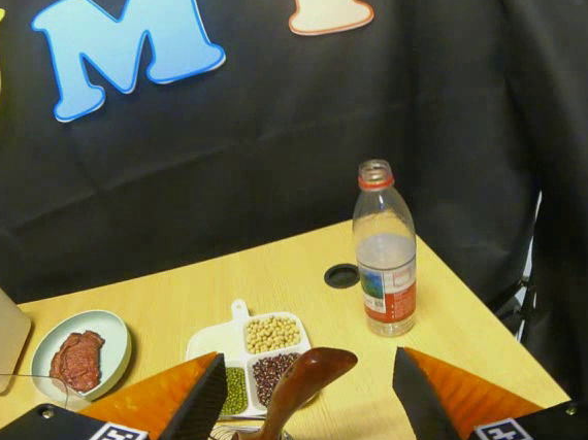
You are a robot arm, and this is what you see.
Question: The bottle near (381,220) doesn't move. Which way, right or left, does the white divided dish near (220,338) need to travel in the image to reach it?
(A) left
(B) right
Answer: (B) right

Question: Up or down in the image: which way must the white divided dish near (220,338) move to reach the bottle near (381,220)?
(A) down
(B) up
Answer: (B) up

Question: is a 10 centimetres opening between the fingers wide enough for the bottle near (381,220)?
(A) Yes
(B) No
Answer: (A) Yes

